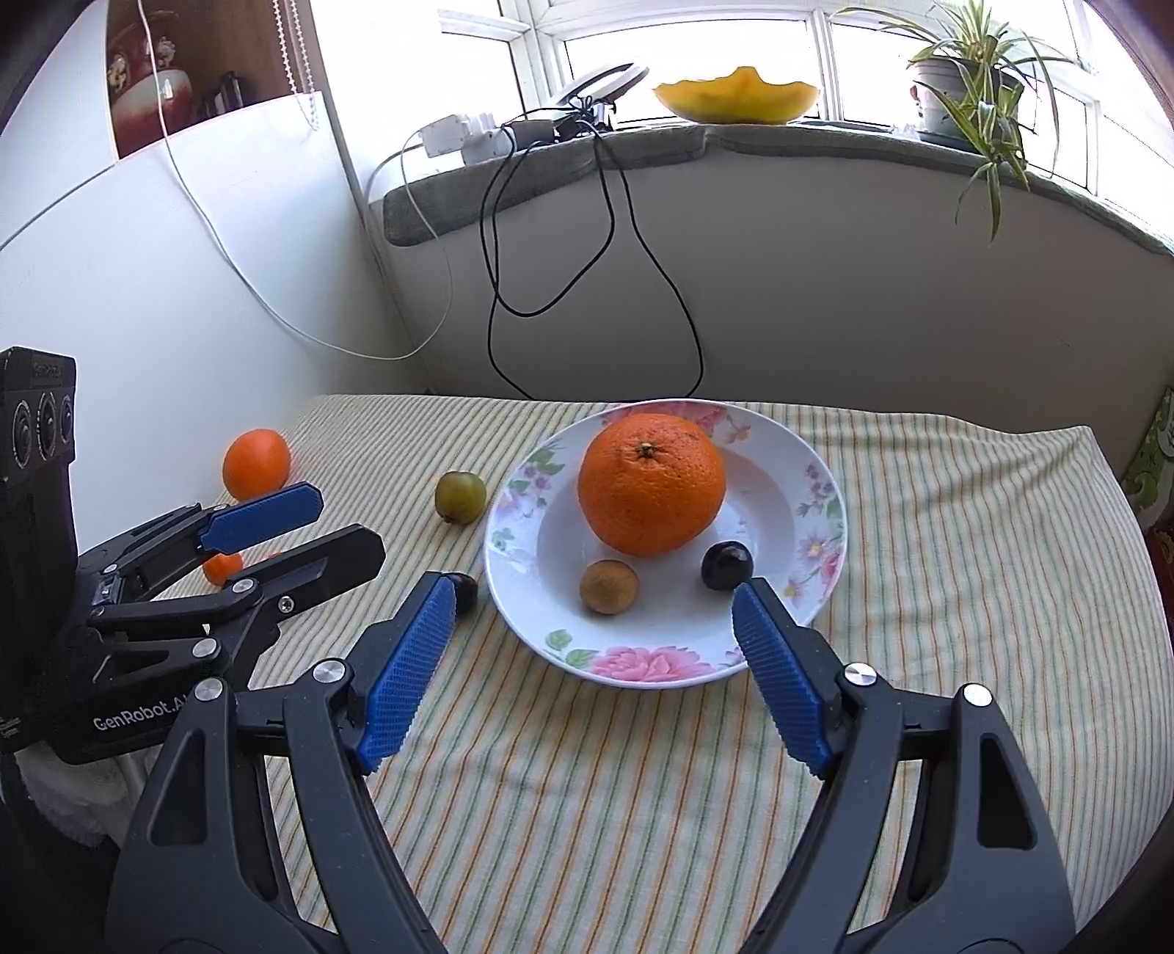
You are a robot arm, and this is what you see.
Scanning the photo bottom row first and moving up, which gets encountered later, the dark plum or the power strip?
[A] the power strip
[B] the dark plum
[A] the power strip
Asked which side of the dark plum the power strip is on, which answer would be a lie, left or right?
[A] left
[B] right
[B] right
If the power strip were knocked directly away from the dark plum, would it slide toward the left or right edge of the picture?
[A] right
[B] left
[B] left
